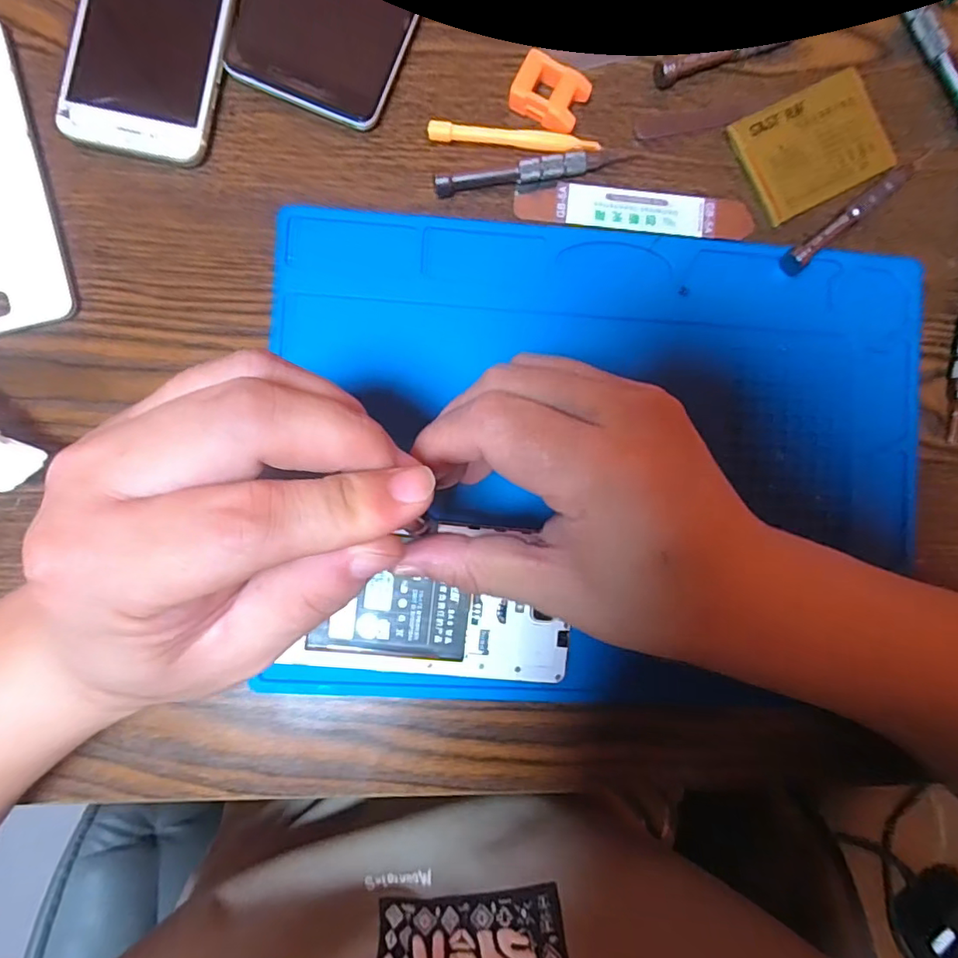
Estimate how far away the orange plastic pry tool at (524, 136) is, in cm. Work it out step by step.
Opposite edges: (426, 130), (601, 148)
True span parallel to the image plane ≈ 8.5 cm
Apparent span = sqrt((601 - 426)^2 + (148 - 130)^2) = 176 px
Focal length ≈ 540 px
Distance from the camera = focal length * true span / apparent span = 540 * 8.5 / 176 = 26.1 cm
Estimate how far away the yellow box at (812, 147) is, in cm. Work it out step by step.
Opposite edges: (748, 179), (877, 113)
True span parallel to the image plane ≈ 7.3 cm
Apparent span = sqrt((877 - 748)^2 + (179 - 113)^2) = 145 px
Distance from the camera = focal length * true span / apparent span = 540 * 7.3 / 145 = 27.2 cm
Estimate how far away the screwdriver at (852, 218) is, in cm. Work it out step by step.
Opposite edges: (783, 272), (908, 166)
True span parallel to the image plane ≈ 8.2 cm
Apparent span = sqrt((908 - 783)^2 + (272 - 166)^2) = 164 px
Distance from the camera = focal length * true span / apparent span = 540 * 8.2 / 164 = 27.0 cm
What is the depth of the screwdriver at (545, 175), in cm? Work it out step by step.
Opposite edges: (434, 188), (633, 155)
True span parallel to the image plane ≈ 9.8 cm
Apparent span = sqrt((633 - 434)^2 + (188 - 155)^2) = 202 px
Distance from the camera = focal length * true span / apparent span = 540 * 9.8 / 202 = 26.2 cm
